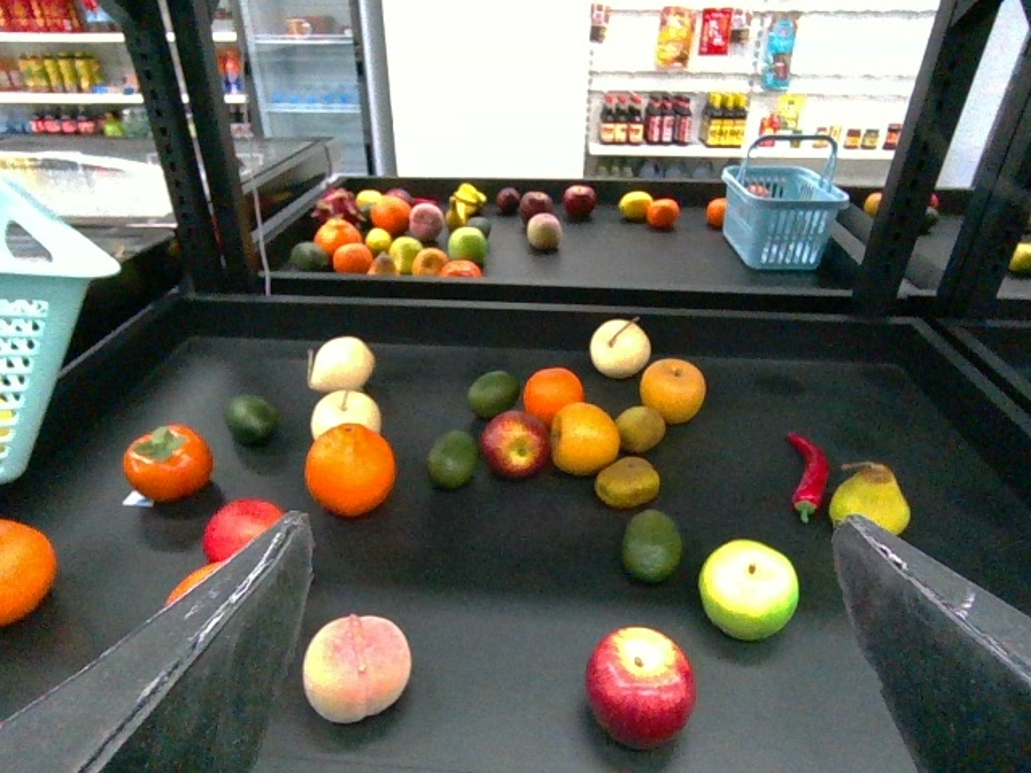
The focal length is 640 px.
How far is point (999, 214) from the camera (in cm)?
96.9
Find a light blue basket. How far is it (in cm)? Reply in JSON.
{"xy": [33, 338], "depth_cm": 59.0}
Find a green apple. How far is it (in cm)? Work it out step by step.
Pixel: (749, 588)
Opposite edges: (726, 633), (769, 546)
Span in the image = √((769 - 726)² + (633 - 546)²) = 97 px
True span ≈ 8.6 cm
Distance from the camera = focal length · true span / span in the image = 640 · 8.6 / 97 = 56.7 cm
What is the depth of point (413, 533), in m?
0.68
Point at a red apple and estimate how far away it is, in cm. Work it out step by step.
Pixel: (640, 686)
Opposite edges: (600, 725), (679, 647)
Span in the image = √((679 - 600)² + (725 - 647)²) = 111 px
True span ≈ 8.2 cm
Distance from the camera = focal length · true span / span in the image = 640 · 8.2 / 111 = 47.3 cm
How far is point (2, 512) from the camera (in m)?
0.70
